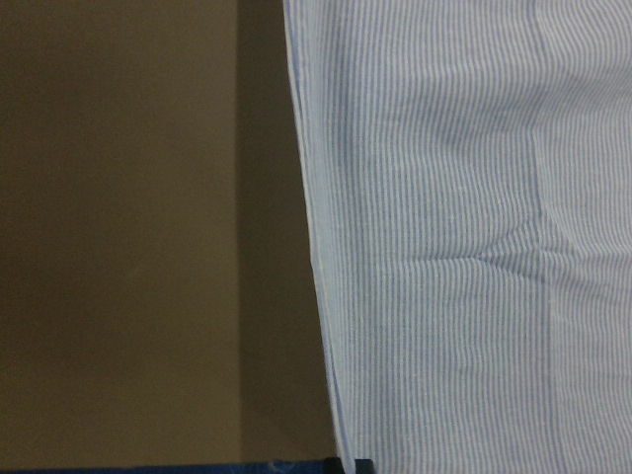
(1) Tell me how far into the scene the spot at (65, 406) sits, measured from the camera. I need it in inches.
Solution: 6.7 inches.
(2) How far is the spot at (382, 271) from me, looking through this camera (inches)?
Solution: 7.7 inches.
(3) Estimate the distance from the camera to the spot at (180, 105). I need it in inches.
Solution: 7.3 inches.
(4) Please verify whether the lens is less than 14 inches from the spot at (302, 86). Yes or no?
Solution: Yes.
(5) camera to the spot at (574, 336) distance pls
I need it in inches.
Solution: 8.3 inches.
